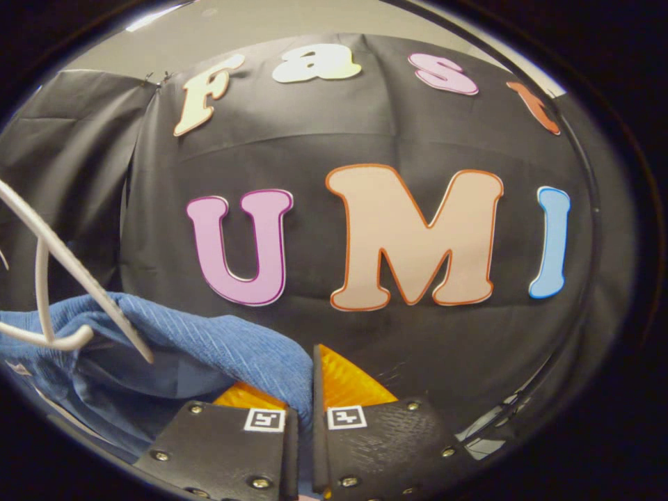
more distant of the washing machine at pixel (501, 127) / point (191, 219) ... no washing machine in this image
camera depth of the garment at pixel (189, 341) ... 88 mm
